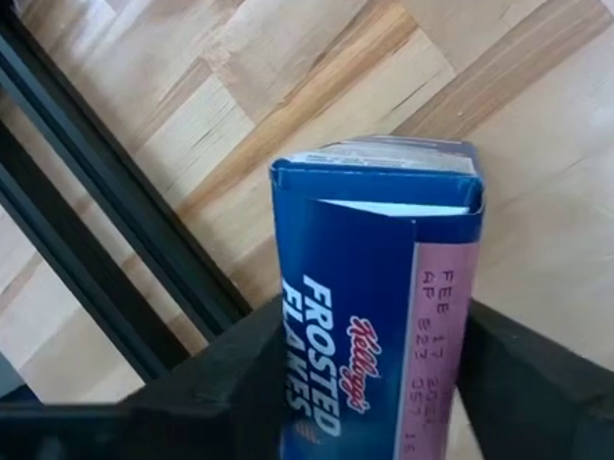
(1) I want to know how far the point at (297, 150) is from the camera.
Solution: 218 mm or so.
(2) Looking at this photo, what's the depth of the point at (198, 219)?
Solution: Roughly 248 mm.
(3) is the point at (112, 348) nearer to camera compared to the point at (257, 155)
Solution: no
